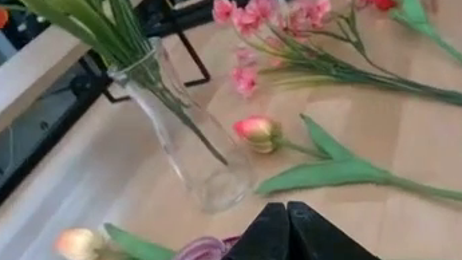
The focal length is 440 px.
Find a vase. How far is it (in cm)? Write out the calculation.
Pixel: (209, 161)
Opposite edges: (160, 146), (206, 111)
Size in pixels = √((206 − 160)² + (146 − 111)²) = 58 px
Real size ≈ 4.5 cm
Depth = focal length × real size ÷ size in pixels = 440 × 4.5 ÷ 58 = 34.1 cm
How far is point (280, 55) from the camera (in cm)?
49.1
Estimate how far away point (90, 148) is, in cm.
60.1
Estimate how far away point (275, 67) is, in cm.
50.6
